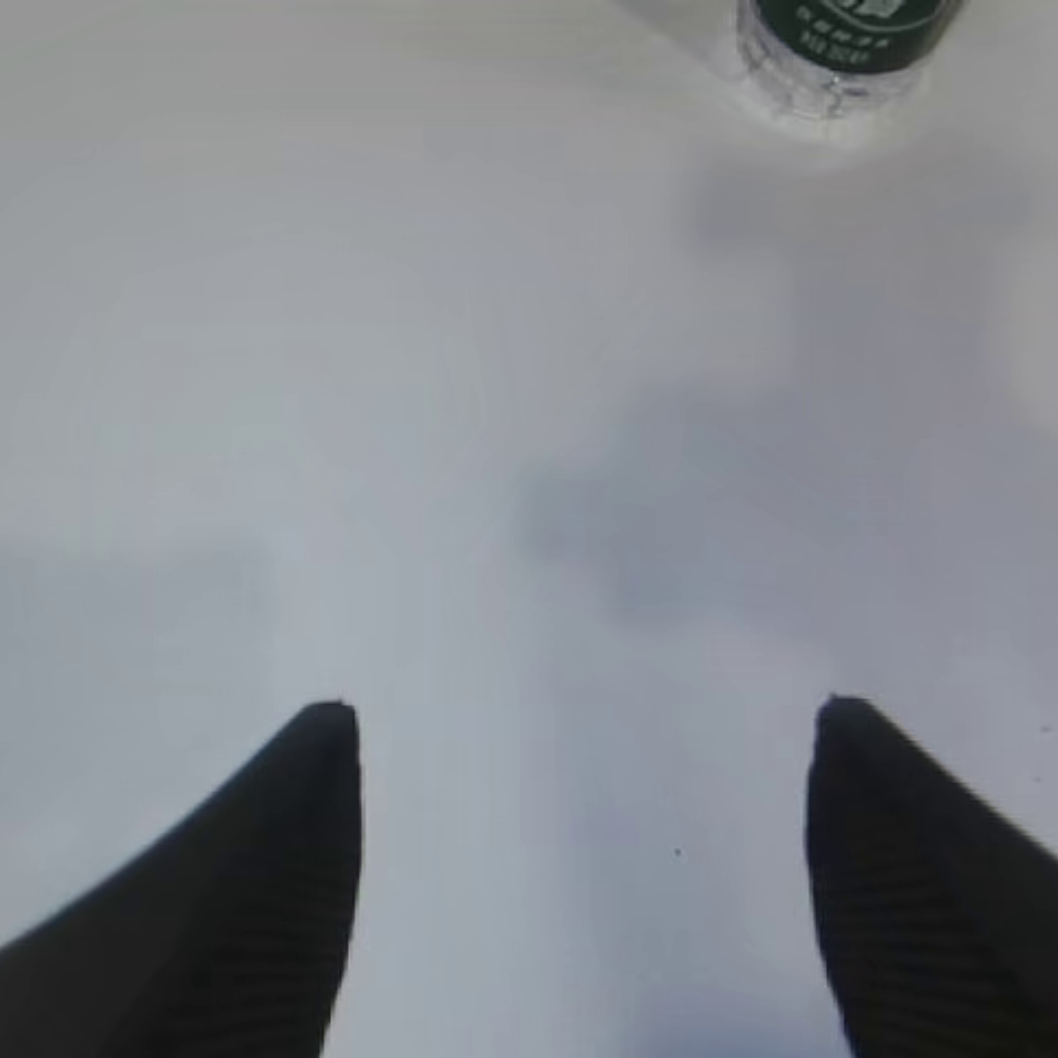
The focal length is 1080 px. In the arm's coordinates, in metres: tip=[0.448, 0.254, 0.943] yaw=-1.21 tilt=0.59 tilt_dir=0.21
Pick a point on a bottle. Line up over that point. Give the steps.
Bottle: pixel (825, 60)
Where the gripper would land: (511, 749)
Gap right in the image ~ 0.081 m
Gap up in the image ~ 0.186 m
Image right, in the arm's axes = (cos(yaw), sin(yaw)) = (cos(-1.21), sin(-1.21)) = (0.353, -0.936)
Image up, in the arm's axes = (-sin(yaw), cos(yaw)) = (0.936, 0.353)
Move = gap right * image right + gap up * image up = 0.081 * (0.353, -0.936) + 0.186 * (0.936, 0.353) = (0.203, -0.010) m
New position = tip + move = (0.448, 0.254) + (0.203, -0.010) = (0.651, 0.244) m
Length of the move = sqrt(0.203**2 + (-0.010)**2) = 0.203 m
Lined up already (within 0.02 m)? 0.203 >= 0.02, so no
